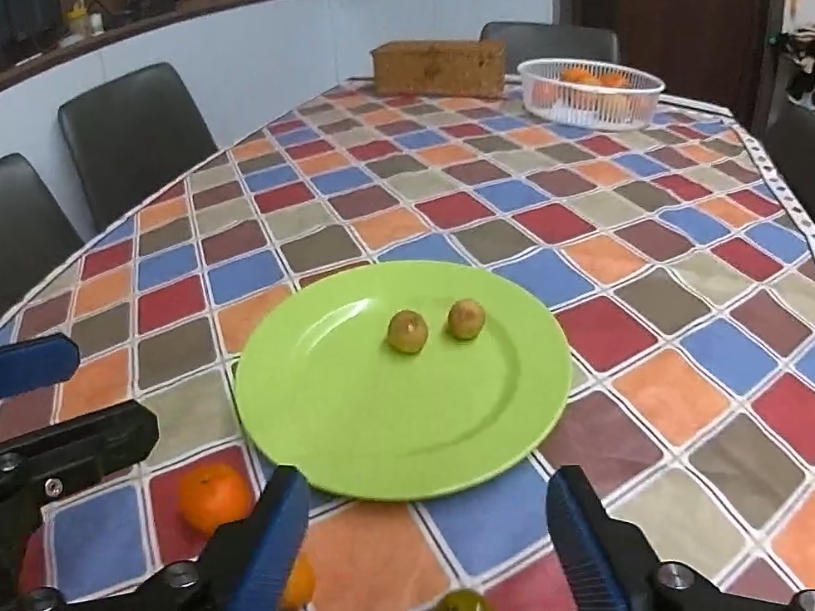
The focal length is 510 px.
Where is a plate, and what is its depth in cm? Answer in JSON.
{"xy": [387, 430], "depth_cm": 30.4}
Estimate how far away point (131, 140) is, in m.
0.96
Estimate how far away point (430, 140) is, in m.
0.71
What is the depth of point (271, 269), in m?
0.46
